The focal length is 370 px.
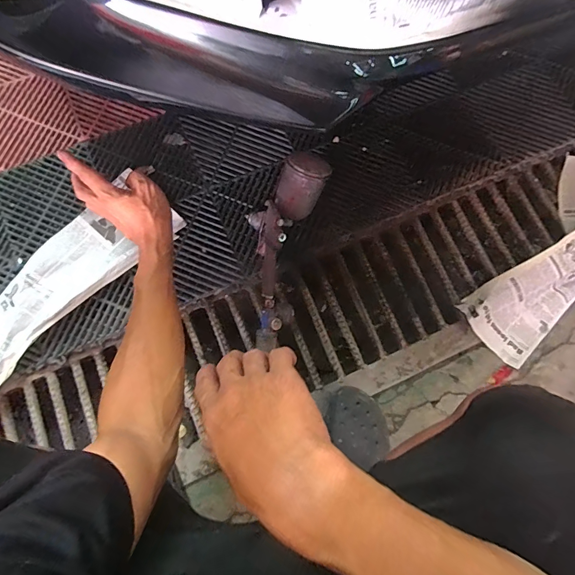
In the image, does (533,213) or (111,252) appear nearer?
(111,252)

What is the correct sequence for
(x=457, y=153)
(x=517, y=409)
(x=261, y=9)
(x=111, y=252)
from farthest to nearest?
(x=457, y=153) > (x=111, y=252) > (x=261, y=9) > (x=517, y=409)

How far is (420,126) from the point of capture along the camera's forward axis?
2.593 feet

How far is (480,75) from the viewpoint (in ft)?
2.711

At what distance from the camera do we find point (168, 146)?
73.5 centimetres

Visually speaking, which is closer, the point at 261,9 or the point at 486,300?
the point at 261,9

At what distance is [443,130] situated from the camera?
793 millimetres

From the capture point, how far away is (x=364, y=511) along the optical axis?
230 millimetres

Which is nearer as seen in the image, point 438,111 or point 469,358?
point 469,358

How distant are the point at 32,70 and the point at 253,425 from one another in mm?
912

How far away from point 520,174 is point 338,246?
0.435 m

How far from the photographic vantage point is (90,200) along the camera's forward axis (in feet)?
1.521

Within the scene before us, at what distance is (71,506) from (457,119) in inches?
36.15

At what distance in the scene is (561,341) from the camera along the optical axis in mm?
740

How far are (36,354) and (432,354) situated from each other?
0.744 metres

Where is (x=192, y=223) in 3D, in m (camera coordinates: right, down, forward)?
(-0.191, -0.131, 0.716)

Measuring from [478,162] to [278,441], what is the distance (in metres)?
0.762

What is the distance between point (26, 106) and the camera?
0.744m

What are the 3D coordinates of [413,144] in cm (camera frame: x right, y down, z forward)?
(26.8, -30.8, 77.7)

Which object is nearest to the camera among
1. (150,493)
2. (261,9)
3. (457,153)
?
(261,9)

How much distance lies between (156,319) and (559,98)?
3.184ft

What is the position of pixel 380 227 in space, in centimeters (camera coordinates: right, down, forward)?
(18.7, -12.6, 74.9)

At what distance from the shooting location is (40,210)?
27.83 inches
